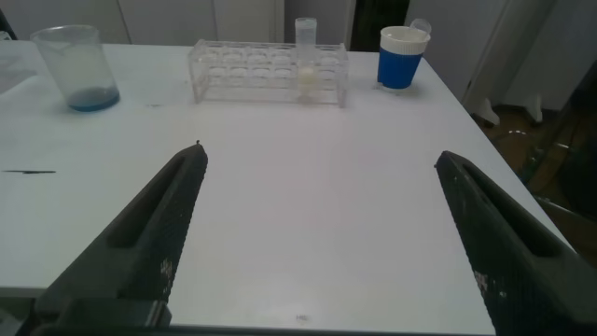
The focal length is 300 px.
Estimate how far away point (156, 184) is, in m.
0.095
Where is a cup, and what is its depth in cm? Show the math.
Location: (69, 46)
Opposite edges: (61, 26), (90, 111)
Size in pixels = sqrt((90 - 61)^2 + (111 - 26)^2) = 90 px
True size ≈ 12.2 cm
Depth = focal length * true size / size in pixels = 300 * 12.2 / 90 = 40.7 cm
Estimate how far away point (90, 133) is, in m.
0.414
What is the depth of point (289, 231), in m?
0.298
